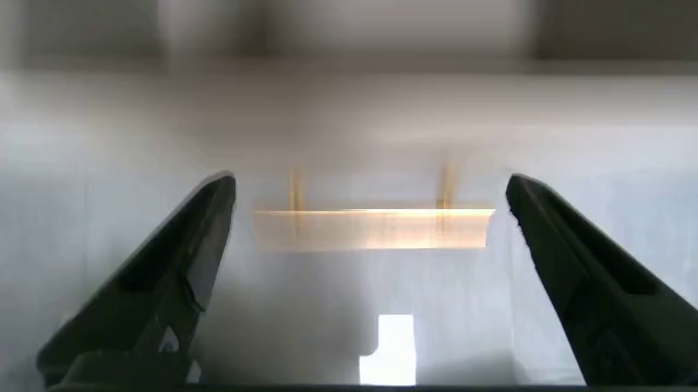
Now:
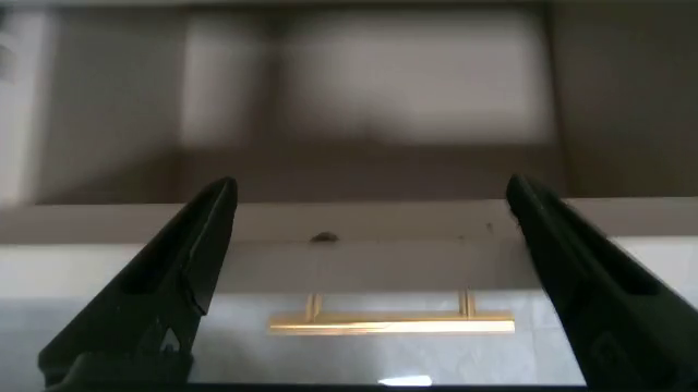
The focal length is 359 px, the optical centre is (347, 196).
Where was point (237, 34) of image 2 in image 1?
out of view
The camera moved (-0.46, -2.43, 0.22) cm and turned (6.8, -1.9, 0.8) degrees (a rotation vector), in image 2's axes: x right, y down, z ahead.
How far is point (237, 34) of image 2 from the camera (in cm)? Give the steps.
Same point in image 1: out of view, so can't triangulate
Estimated depth ≈ 32.4 cm
